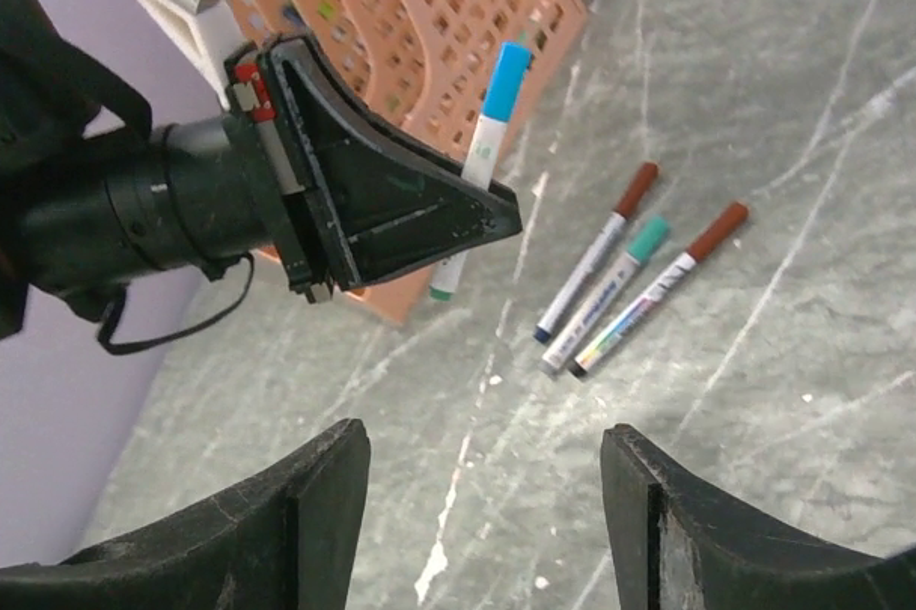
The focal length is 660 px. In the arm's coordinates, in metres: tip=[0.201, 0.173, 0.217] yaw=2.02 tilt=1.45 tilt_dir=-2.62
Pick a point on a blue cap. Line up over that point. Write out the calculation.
Blue cap: at (514, 56)
Where the gripper would land: (761, 602)
Offset right in the image ≈ -0.006 m
Offset up in the image ≈ 0.181 m
Image right, in the arm's axes = (cos(yaw), sin(yaw)) = (cos(2.02), sin(2.02)) = (-0.434, 0.901)
Image up, in the arm's axes = (-sin(yaw), cos(yaw)) = (-0.901, -0.434)
Move = offset right × image right + offset up × image up = -0.006 × (-0.434, 0.901) + 0.181 × (-0.901, -0.434) = (-0.160, -0.084) m
New position = tip + move = (0.201, 0.173) + (-0.160, -0.084) = (0.041, 0.089) m
Length of the move = √((-0.160)² + (-0.084)²) = 0.181 m
Lined up before moving (within 0.02 m)? 0.181 ≥ 0.02, so no
